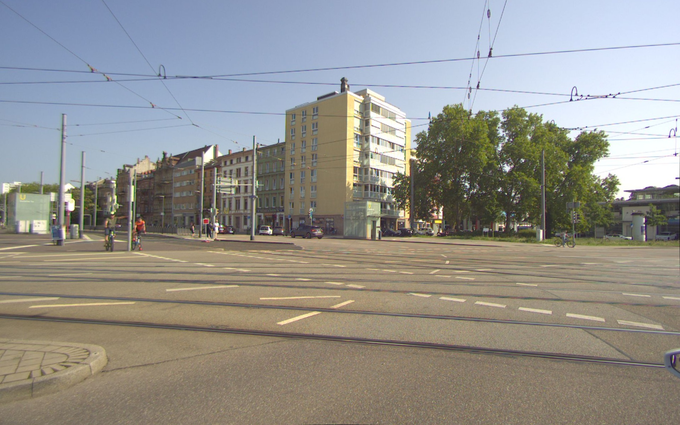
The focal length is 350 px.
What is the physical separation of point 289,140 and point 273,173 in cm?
732

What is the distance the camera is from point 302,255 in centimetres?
1612

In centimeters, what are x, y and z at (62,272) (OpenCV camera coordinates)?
(-751, 149, 935)

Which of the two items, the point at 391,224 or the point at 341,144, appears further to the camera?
the point at 391,224

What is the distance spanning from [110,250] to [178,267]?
8.01 m

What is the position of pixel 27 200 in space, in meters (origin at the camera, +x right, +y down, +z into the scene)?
(-33.92, -1.45, 37.54)

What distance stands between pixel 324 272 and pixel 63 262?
8783 millimetres

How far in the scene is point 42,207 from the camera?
38584 millimetres

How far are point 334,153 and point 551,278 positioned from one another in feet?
165

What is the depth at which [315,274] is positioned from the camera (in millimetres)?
9597

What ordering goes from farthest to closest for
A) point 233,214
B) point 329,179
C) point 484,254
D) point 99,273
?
point 233,214 > point 329,179 > point 484,254 > point 99,273

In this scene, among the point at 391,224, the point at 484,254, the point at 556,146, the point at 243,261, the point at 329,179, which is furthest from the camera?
the point at 391,224

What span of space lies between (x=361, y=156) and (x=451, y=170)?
15.9 meters

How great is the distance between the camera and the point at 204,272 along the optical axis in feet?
32.5

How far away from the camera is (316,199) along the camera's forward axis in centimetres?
6083

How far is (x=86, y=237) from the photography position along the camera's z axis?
25.9 meters

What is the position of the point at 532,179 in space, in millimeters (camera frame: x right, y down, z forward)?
(26103, -4700, 47888)

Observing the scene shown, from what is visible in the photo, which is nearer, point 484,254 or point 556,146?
point 484,254

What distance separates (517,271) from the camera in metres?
11.0

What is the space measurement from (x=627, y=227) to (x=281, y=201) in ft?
197

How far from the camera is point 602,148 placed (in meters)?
58.1

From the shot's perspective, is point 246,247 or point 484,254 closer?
point 484,254

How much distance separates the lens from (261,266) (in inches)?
450
